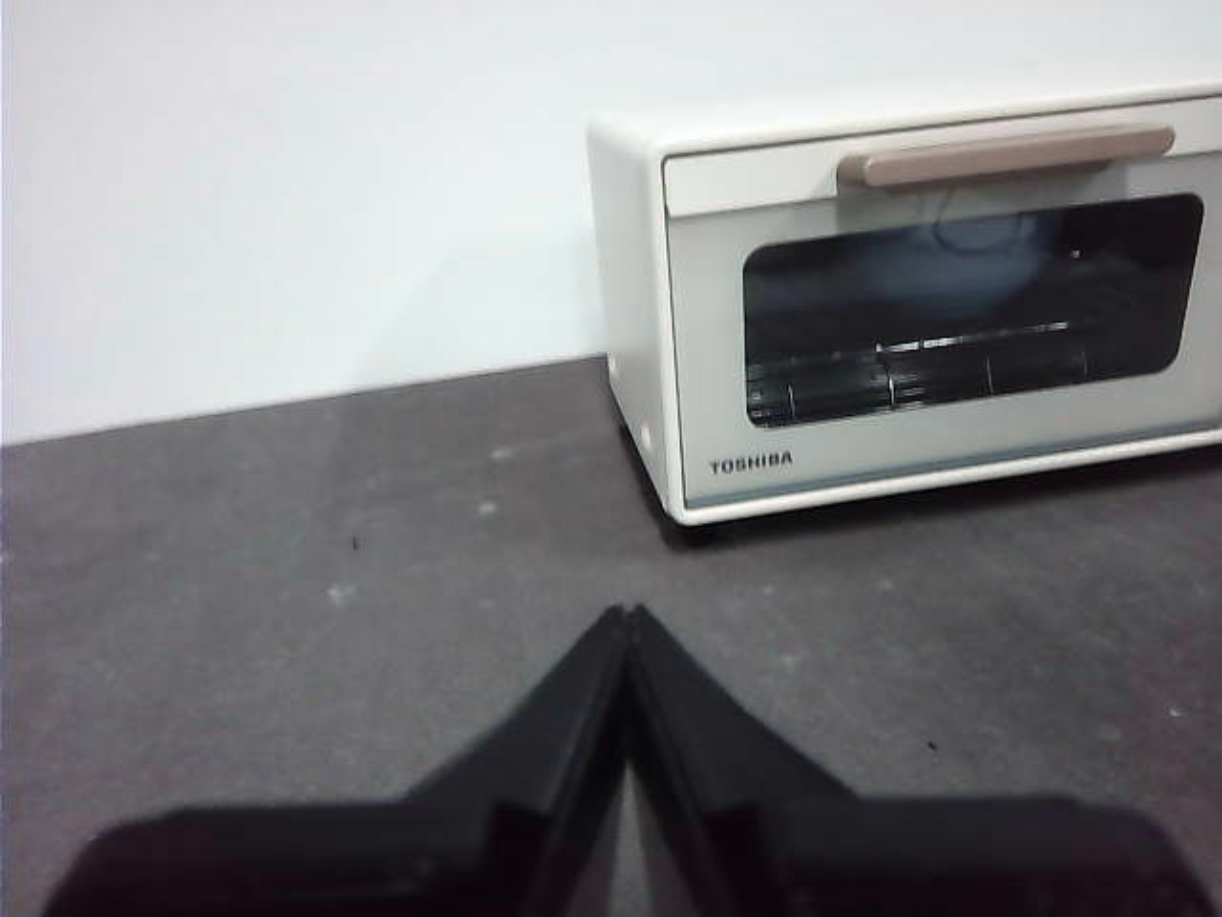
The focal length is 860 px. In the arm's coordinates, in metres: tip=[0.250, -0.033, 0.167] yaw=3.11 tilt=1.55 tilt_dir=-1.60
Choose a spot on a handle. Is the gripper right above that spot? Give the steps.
Handle: pixel (1121, 142)
Where the gripper would land: below the picture
Error right in the picture ≈ 0.204 m
Error up in the picture ≈ 0.270 m
Picture right, in the arm's axes = (cos(yaw), sin(yaw)) = (cos(3.11), sin(3.11)) = (-1.000, 0.032)
Picture up, in the arm's axes = (-sin(yaw), cos(yaw)) = (-0.032, -1.000)
Move = error right × picture right + error up × picture up = 0.204 × (-1.000, 0.032) + 0.270 × (-0.032, -1.000) = (-0.213, -0.263) m
Goal = tip + move = (0.250, -0.033) + (-0.213, -0.263) = (0.037, -0.296) m
Length of the move = √((-0.213)² + (-0.263)²) = 0.338 m
Lined up (within 0.02 m)? 0.338 ≥ 0.02, so no
